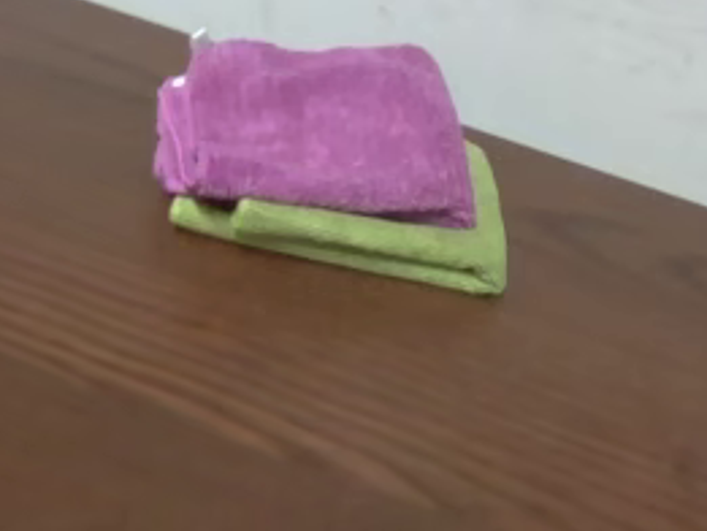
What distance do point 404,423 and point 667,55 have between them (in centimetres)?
37.0

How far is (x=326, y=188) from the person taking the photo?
440mm

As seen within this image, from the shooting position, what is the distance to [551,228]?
1.713ft

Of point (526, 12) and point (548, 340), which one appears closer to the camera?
point (548, 340)

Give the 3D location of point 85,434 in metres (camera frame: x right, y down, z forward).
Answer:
(-0.094, 0.061, 0.330)

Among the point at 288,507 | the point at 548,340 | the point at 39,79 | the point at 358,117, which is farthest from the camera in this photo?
the point at 39,79

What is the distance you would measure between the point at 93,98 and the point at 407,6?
8.89 inches

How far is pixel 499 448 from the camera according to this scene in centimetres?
35.7

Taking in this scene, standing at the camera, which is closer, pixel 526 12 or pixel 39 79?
pixel 39 79

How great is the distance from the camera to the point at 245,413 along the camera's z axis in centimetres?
35.2

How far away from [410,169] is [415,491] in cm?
17.9

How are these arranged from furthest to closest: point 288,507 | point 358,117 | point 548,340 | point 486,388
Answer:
point 358,117, point 548,340, point 486,388, point 288,507

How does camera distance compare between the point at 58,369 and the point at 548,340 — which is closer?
the point at 58,369

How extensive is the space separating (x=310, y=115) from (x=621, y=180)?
251 mm

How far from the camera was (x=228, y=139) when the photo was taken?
0.451 metres

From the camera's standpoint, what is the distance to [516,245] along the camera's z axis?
1.636 ft

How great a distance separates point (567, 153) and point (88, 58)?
332 millimetres

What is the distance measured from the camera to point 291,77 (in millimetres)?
480

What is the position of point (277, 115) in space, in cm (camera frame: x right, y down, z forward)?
(-3.6, -7.6, 46.5)

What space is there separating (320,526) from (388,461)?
0.042 meters

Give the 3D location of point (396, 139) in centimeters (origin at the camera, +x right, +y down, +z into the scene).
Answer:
(2.4, -6.5, 46.0)

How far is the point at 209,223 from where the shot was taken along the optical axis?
1.443 feet

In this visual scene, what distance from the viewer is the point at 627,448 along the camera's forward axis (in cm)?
36.8
